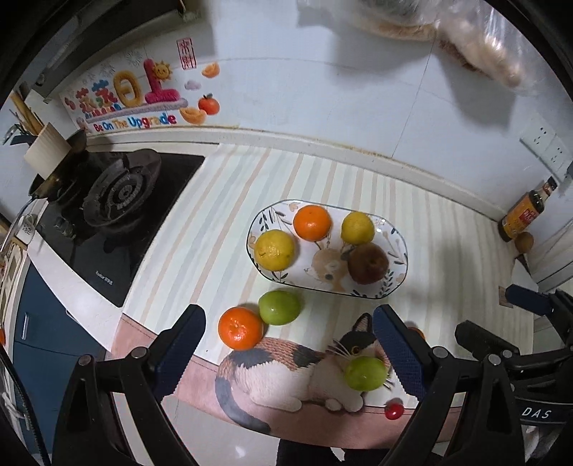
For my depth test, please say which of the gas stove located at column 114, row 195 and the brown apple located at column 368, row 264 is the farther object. the gas stove
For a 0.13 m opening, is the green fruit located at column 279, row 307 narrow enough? yes
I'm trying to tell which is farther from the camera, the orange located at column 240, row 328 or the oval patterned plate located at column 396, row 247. the oval patterned plate
